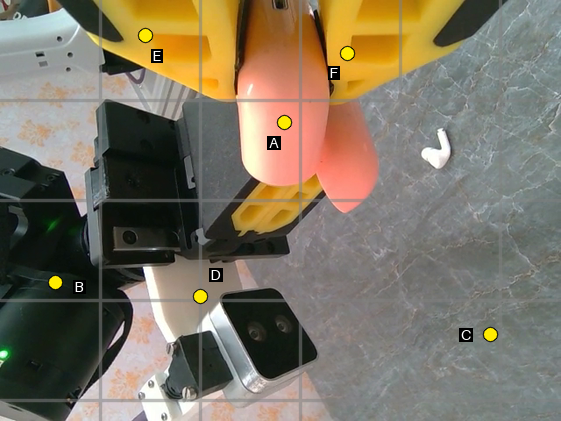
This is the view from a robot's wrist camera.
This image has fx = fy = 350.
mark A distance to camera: 7.2 cm.
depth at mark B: 17.4 cm.
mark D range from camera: 16.3 cm.
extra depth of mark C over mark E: 27.1 cm.
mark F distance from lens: 6.6 cm.
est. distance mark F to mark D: 13.1 cm.
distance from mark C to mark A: 35.5 cm.
